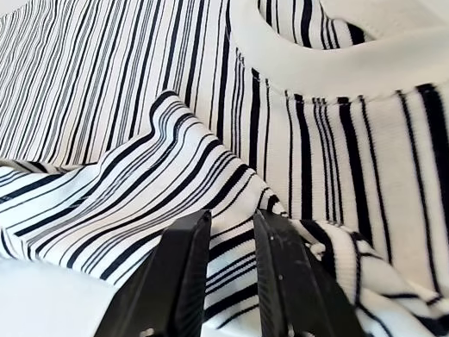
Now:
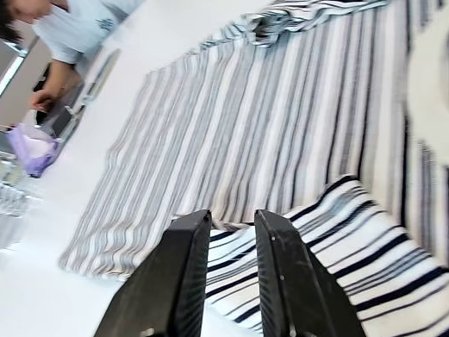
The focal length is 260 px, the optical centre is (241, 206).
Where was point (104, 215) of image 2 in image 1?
out of view
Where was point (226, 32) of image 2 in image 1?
out of view
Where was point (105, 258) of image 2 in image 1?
out of view
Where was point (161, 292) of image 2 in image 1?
on the gripper
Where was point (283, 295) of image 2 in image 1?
on the gripper
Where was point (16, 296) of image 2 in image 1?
out of view
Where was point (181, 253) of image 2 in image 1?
on the gripper
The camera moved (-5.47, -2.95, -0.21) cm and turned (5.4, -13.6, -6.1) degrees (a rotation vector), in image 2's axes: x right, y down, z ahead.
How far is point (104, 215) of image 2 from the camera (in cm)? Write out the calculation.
In image 1: out of view, so can't triangulate
Estimated depth ≈ 32.7 cm
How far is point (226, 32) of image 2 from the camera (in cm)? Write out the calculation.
In image 1: out of view, so can't triangulate
Estimated depth ≈ 31.2 cm
